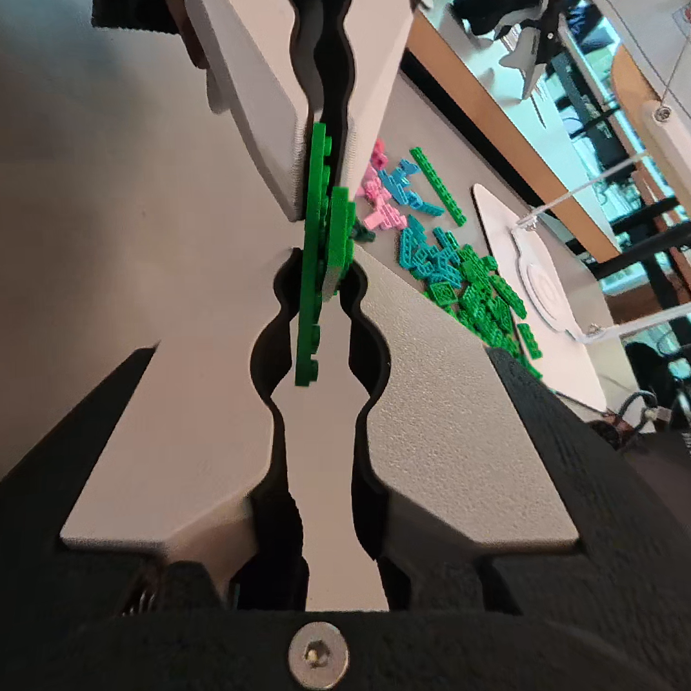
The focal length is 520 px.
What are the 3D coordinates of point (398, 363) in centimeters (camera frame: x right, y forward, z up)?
(0.9, 9.3, -0.3)

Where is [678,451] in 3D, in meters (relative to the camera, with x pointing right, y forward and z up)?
(0.349, 0.582, -0.107)

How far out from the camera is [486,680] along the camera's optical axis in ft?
0.17

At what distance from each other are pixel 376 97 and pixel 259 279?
6.1cm

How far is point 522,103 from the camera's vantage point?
67.9cm

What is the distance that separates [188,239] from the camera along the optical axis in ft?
0.70

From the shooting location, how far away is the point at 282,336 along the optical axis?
0.352ft

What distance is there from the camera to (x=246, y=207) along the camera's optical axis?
0.25 metres

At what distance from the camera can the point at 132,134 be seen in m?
0.21

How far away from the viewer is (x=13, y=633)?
0.06 meters

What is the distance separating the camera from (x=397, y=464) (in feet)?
0.25

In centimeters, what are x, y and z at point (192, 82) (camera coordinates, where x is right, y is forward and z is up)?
(-8.1, 25.4, 13.8)

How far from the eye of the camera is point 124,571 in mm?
63

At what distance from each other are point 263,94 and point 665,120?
408 millimetres
